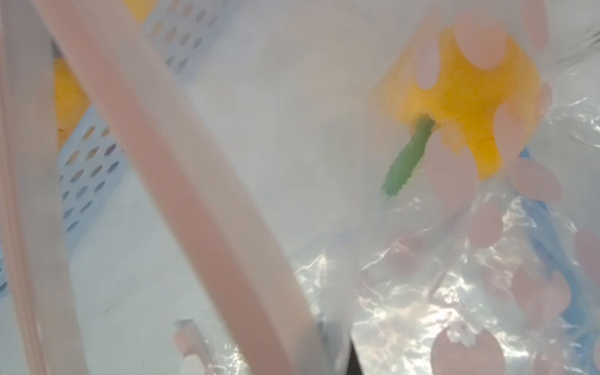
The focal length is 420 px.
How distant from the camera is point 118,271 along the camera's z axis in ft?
0.972

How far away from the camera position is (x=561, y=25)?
0.690ft

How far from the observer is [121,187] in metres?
0.288

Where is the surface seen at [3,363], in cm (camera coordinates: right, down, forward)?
(-20.7, 11.1, 32.9)

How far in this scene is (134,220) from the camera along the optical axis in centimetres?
28.8

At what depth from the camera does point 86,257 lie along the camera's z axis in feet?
0.984

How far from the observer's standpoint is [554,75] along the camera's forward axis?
0.215 meters

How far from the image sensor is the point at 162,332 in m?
0.295

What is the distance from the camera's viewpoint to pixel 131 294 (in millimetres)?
296

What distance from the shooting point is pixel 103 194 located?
0.278 metres
